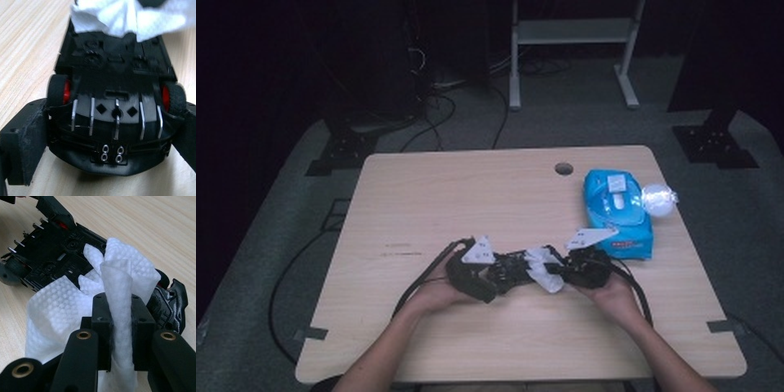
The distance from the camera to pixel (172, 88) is 7.6 centimetres.
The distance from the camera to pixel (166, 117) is 7.3 centimetres.
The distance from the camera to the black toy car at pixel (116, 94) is 7.4 centimetres.
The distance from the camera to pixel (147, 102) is 7.3 centimetres.
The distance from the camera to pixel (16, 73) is 14.6 centimetres.
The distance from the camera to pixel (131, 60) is 8.7 centimetres.
